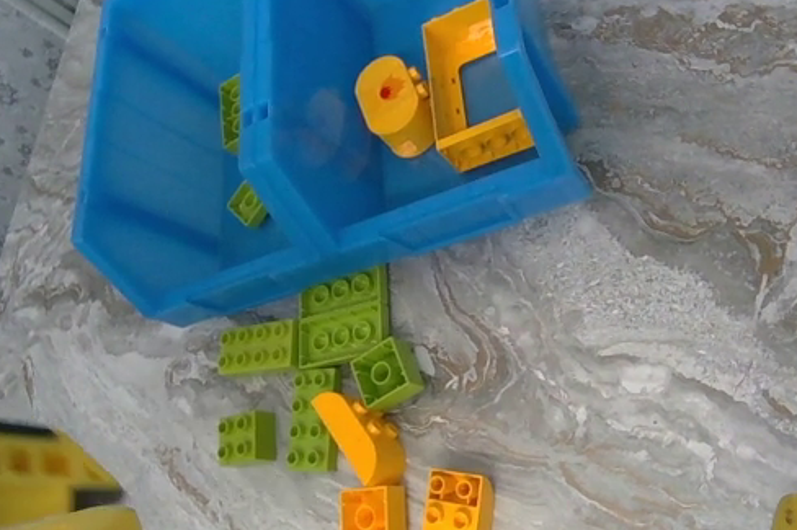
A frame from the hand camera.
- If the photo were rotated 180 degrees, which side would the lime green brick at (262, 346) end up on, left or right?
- Right.
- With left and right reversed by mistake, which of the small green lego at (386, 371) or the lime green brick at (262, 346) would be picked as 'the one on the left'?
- The small green lego.
